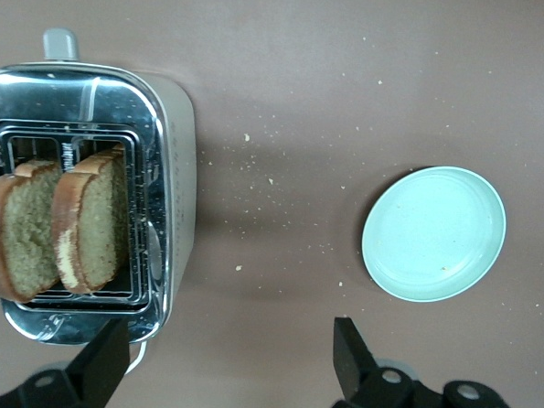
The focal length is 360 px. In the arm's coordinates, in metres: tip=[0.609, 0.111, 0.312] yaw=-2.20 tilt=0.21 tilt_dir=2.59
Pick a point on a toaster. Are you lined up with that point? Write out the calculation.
Toaster: at (174, 198)
Going straight down, the gripper lands at: (242, 170)
Offset right in the image ~ -0.056 m
Offset up in the image ~ 0.015 m, ignoring height (the point only appears below the landing spot because of the viewpoint)
Image right, in the arm's axes = (cos(yaw), sin(yaw)) = (cos(-2.20), sin(-2.20)) = (-0.589, -0.808)
Image up, in the arm's axes = (-sin(yaw), cos(yaw)) = (0.808, -0.589)
Move = offset right * image right + offset up * image up = -0.056 * (-0.589, -0.808) + 0.015 * (0.808, -0.589) = (0.045, 0.036) m
New position = tip + move = (0.609, 0.111) + (0.045, 0.036) = (0.654, 0.147) m
Distance to move = sqrt(0.045**2 + 0.036**2) = 0.058 m
Lined up (within 0.02 m)? 0.058 >= 0.02, so no
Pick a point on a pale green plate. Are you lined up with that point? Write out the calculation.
Pale green plate: at (433, 235)
Going straight down, the gripper lands at: (242, 170)
Offset right in the image ~ 0.268 m
Offset up in the image ~ -0.102 m
Image right, in the arm's axes = (cos(yaw), sin(yaw)) = (cos(-2.20), sin(-2.20)) = (-0.589, -0.808)
Image up, in the arm's axes = (-sin(yaw), cos(yaw)) = (0.808, -0.589)
Move = offset right * image right + offset up * image up = 0.268 * (-0.589, -0.808) + (-0.102) * (0.808, -0.589) = (-0.240, -0.156) m
New position = tip + move = (0.609, 0.111) + (-0.240, -0.156) = (0.369, -0.045) m
Distance to move = sqrt((-0.240)**2 + (-0.156)**2) = 0.286 m
Lined up (within 0.02 m)? 0.286 >= 0.02, so no
